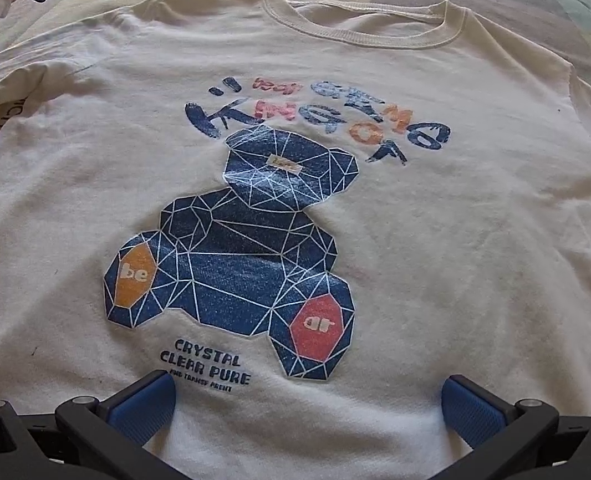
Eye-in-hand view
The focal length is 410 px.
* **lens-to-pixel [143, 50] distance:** 27.5 centimeters.
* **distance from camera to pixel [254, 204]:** 18.2 centimeters.
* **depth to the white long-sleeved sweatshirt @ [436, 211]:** 18.3 centimeters.
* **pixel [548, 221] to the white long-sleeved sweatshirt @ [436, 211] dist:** 6.1 centimeters.
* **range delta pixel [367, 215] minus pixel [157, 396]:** 6.6 centimeters.
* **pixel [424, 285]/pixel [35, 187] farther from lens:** Pixel [35, 187].
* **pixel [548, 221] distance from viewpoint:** 17.9 centimeters.
